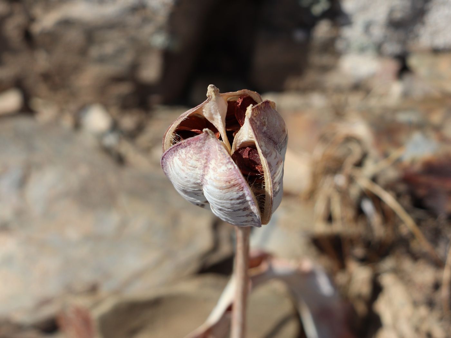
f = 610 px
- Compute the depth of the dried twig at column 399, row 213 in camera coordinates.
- 0.136 meters
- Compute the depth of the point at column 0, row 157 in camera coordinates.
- 0.172 meters
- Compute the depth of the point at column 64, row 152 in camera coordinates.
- 0.179 meters
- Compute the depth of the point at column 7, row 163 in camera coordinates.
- 0.171 meters
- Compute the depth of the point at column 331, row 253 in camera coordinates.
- 0.149 meters
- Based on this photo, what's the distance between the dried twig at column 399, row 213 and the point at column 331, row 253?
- 0.021 meters
